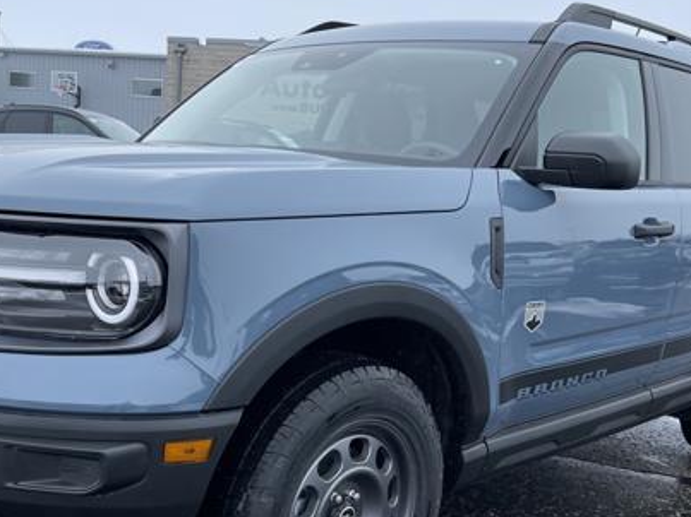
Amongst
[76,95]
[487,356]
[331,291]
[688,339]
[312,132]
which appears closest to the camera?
[331,291]

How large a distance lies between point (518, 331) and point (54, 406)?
1449mm

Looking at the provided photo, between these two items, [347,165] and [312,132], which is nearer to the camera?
[347,165]

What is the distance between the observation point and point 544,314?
112 inches

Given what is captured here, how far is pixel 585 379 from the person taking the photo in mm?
3168

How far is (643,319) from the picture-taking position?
3.39 meters

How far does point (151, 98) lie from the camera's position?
3128 centimetres

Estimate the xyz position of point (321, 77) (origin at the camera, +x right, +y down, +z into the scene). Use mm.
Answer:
(-91, -669, 3441)

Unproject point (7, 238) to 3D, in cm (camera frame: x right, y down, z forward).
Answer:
(-72, -4, 193)

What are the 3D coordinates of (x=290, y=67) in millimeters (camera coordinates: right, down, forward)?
(-216, -745, 3620)

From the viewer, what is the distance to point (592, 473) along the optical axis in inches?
168

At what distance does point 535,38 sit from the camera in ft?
10.4

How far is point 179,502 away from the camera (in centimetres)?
194

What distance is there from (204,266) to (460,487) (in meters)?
1.30

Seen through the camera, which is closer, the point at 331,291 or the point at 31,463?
the point at 31,463

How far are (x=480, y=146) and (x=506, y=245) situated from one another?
0.33 metres

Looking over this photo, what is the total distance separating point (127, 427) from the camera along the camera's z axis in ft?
6.00

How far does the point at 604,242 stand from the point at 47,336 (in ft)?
6.19

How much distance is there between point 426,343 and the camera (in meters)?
2.57

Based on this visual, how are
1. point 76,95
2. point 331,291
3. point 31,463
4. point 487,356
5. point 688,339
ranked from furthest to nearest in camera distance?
point 76,95 > point 688,339 > point 487,356 > point 331,291 > point 31,463

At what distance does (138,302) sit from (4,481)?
18.0 inches

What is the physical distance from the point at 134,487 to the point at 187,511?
16 cm
